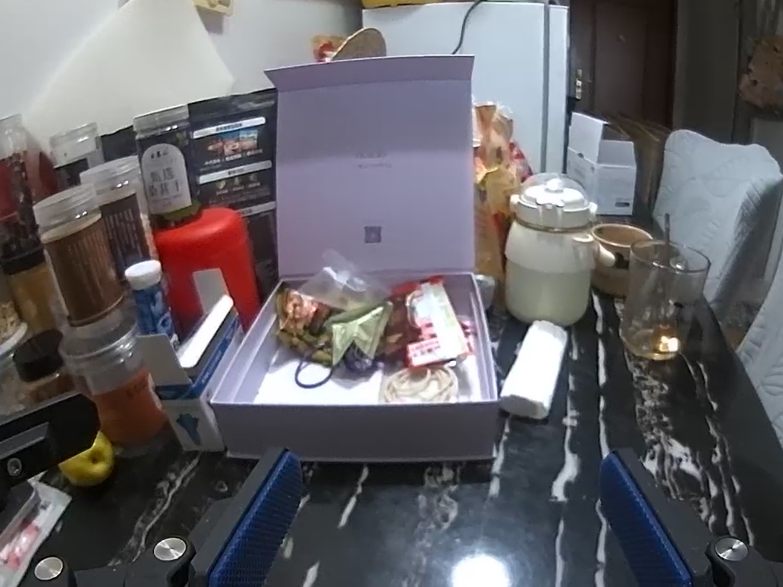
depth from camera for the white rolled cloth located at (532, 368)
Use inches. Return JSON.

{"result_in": 16.7}

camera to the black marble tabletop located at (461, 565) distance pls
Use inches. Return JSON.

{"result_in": 10.7}

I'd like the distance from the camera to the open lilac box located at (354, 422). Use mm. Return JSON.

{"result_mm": 331}

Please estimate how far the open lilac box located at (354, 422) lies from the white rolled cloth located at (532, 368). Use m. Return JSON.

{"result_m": 0.174}

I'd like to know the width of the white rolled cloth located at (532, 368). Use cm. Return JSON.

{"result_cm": 4.4}

